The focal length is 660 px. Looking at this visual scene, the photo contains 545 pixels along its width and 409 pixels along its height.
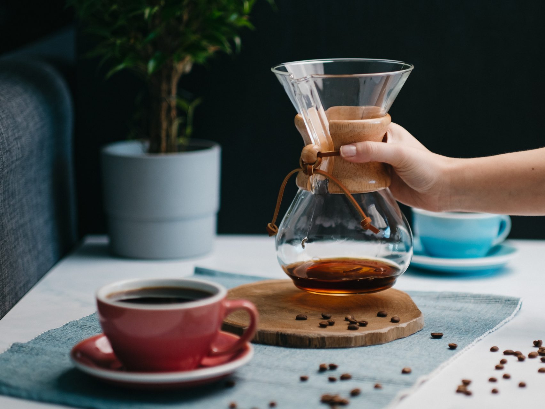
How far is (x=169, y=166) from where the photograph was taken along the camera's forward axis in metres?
1.19

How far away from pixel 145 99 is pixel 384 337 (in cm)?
87

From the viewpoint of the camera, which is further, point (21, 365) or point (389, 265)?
point (389, 265)

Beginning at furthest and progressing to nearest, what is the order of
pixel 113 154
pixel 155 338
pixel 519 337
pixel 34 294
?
pixel 113 154 → pixel 34 294 → pixel 519 337 → pixel 155 338

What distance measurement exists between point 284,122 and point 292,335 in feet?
2.49

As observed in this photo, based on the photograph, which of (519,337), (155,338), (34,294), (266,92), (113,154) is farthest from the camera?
(266,92)

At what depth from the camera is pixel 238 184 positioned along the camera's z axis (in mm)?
1486

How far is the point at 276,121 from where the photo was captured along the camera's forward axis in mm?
1445

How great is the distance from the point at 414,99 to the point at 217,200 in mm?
481

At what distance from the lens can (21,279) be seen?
39.3 inches

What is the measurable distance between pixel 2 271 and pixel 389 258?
53 cm

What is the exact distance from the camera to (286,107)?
144 cm

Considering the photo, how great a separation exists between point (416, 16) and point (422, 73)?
118mm

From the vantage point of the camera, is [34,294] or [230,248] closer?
[34,294]

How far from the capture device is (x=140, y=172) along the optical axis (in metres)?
1.19

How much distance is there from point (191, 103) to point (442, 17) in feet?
1.82

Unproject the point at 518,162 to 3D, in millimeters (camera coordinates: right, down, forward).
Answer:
(327, -55, 883)

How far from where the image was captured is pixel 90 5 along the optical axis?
1129mm

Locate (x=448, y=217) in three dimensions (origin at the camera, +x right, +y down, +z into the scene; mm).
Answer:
(304, 22, 1145)

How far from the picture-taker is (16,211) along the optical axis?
0.99 metres

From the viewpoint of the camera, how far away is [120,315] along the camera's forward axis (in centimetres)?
60

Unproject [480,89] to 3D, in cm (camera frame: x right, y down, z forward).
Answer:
(44, -24, 140)

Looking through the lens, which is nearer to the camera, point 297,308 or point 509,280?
point 297,308
